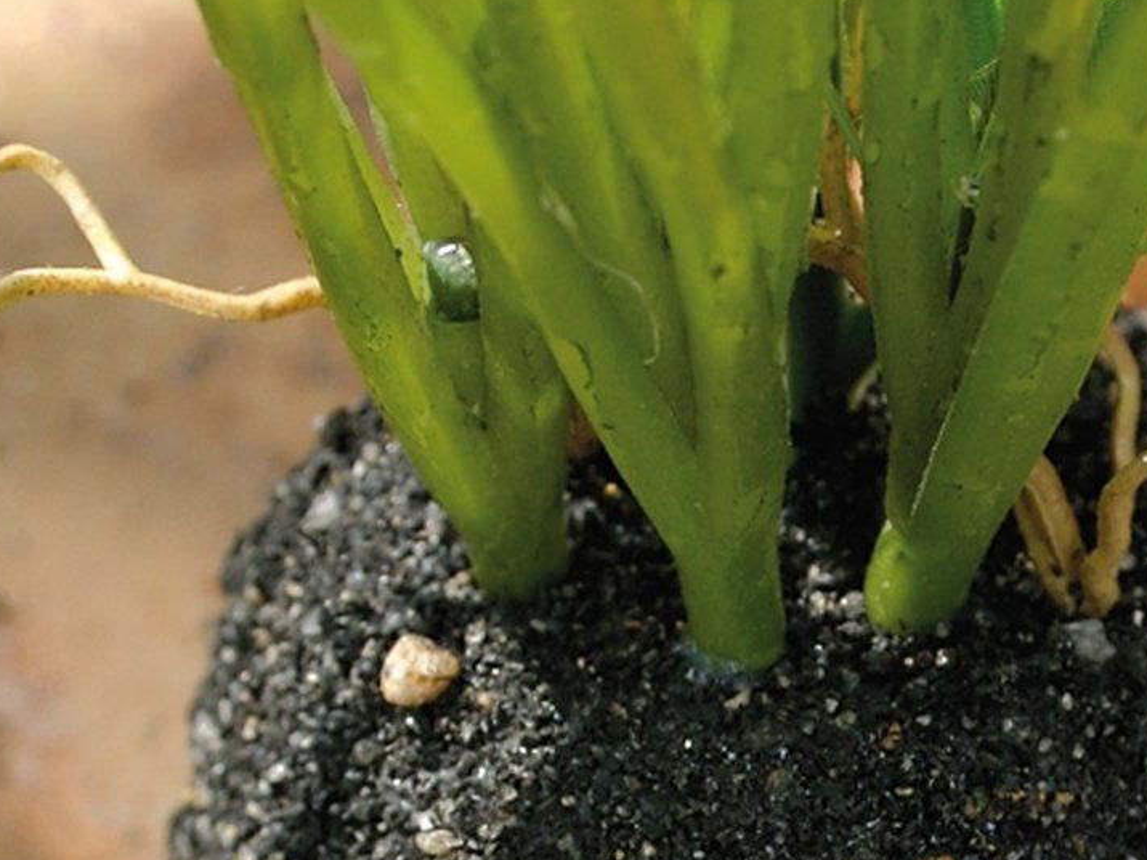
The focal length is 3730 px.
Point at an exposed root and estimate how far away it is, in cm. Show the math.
Location: (1114, 504)
Edge pixels: (1056, 607), (1128, 342)
Apparent span = √((1128 - 1056)² + (607 - 342)²) = 275 px
Actual span ≈ 2.1 cm
Depth = focal length · actual span / apparent span = 3730 · 2.1 / 275 = 28.5 cm
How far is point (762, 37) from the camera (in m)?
0.233
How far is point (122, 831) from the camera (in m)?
0.366
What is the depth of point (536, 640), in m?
0.284
